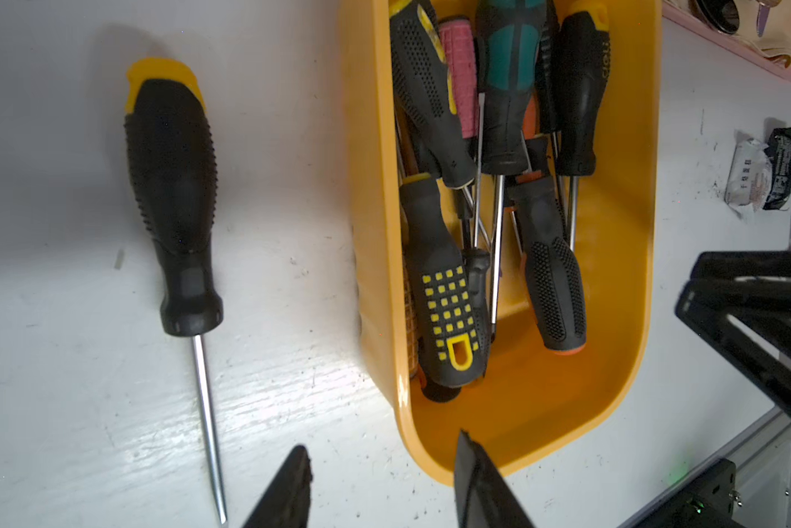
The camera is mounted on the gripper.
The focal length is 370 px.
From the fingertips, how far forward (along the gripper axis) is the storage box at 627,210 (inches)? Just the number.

5.0

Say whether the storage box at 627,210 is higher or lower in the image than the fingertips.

higher

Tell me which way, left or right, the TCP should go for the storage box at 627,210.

right

